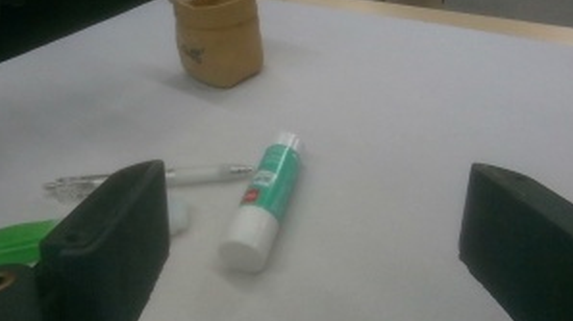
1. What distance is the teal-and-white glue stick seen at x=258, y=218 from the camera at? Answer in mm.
About 219 millimetres
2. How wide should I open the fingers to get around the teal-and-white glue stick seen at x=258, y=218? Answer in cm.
About 2.3 centimetres
